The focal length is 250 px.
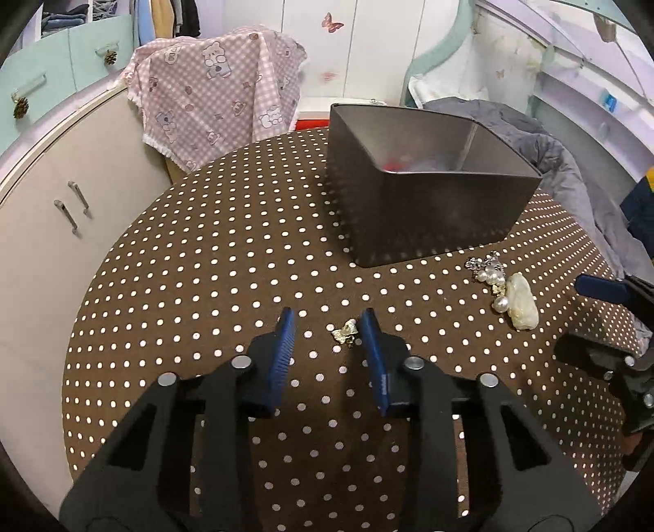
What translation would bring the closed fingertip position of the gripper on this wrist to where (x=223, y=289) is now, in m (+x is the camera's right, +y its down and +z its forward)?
(-0.059, -0.014, 0.003)

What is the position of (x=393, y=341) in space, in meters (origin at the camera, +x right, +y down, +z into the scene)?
(0.024, 0.033, 0.088)

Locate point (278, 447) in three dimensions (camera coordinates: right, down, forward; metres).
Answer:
(-0.022, 0.085, 0.085)

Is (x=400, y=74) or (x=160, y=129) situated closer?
(x=160, y=129)

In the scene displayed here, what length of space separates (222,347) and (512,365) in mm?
165

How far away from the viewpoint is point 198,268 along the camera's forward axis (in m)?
0.14

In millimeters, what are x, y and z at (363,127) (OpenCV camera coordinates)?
(27, -94, 172)

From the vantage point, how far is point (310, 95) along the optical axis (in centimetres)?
130.4

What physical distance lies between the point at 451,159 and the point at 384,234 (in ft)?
0.48

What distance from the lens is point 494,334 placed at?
4.95 inches

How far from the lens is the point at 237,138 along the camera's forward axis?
75.1 cm

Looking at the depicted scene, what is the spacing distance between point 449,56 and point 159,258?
5.812ft

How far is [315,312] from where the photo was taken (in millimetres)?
131

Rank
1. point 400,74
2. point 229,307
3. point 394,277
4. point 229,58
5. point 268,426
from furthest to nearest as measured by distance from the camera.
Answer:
point 400,74 > point 229,58 > point 394,277 > point 229,307 > point 268,426

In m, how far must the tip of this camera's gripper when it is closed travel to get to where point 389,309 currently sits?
0.04

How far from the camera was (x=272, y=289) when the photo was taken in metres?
0.14

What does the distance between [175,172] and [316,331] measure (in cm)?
100.7

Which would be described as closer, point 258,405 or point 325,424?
point 258,405

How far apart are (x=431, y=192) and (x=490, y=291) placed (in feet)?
0.29

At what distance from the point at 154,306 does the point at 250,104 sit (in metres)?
0.76

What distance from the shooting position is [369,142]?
184 mm

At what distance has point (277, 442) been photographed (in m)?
0.09

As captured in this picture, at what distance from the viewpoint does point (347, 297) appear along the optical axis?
13.8cm

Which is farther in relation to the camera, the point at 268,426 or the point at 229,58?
the point at 229,58

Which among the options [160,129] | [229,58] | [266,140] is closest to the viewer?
[266,140]

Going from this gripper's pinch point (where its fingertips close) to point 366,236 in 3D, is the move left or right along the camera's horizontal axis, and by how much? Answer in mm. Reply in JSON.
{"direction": "right", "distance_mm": 21}

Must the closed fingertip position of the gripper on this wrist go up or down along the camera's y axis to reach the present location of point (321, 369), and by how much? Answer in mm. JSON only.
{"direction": "down", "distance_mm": 20}
